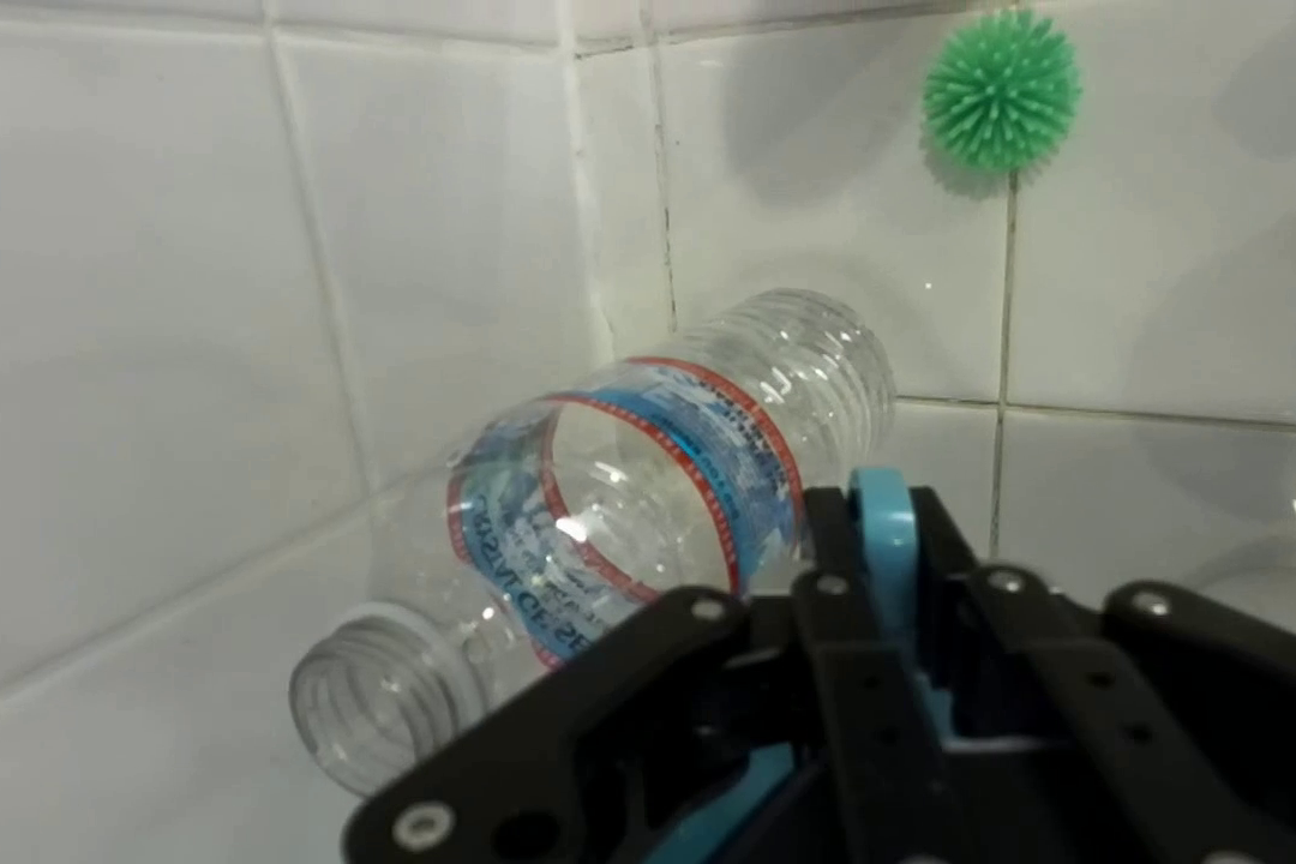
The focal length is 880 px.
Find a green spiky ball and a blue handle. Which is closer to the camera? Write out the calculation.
Green spiky ball: pixel (1000, 93), depth ≈ 21.7 cm
Blue handle: pixel (891, 539), depth ≈ 15.1 cm
Depths: 15.1 < 21.7
Closer: blue handle
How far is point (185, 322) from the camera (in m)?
0.187
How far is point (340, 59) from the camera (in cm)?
21.8
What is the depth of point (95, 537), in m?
0.174
